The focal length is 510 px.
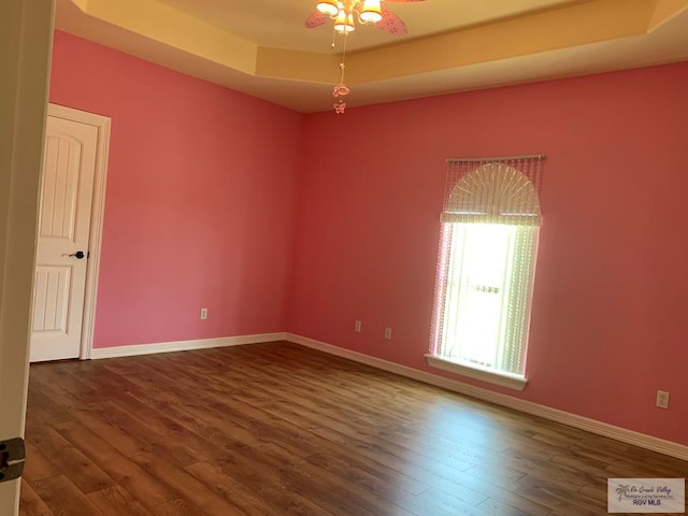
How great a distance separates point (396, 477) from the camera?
282 cm

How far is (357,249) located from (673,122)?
3067 mm

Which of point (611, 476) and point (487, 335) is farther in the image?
point (487, 335)

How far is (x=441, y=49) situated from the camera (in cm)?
424

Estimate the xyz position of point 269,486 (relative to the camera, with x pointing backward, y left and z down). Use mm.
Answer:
(-2615, 384, 1174)

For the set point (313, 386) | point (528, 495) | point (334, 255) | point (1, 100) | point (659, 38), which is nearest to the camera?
point (1, 100)

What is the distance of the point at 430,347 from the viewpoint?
4.88 metres

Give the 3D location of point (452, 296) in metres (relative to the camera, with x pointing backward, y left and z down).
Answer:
(-4.72, -1.00, 0.35)

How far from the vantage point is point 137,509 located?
90.4 inches

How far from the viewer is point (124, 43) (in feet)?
14.1

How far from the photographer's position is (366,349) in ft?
17.8

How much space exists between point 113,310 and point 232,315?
1340 millimetres

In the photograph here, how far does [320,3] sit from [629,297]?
9.79 feet

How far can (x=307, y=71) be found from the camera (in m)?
4.85

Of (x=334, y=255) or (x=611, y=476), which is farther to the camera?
(x=334, y=255)

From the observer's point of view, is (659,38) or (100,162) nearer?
(659,38)

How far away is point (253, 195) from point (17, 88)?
519 cm

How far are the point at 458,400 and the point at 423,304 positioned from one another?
39.0 inches

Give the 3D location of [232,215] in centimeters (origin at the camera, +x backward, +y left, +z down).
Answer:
(-559, 122, -47)

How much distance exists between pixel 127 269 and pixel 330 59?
2.76 metres

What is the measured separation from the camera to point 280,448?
308 centimetres

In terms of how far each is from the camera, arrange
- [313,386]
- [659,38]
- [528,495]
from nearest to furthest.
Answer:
[528,495]
[659,38]
[313,386]

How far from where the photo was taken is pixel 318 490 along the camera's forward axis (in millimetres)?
2602
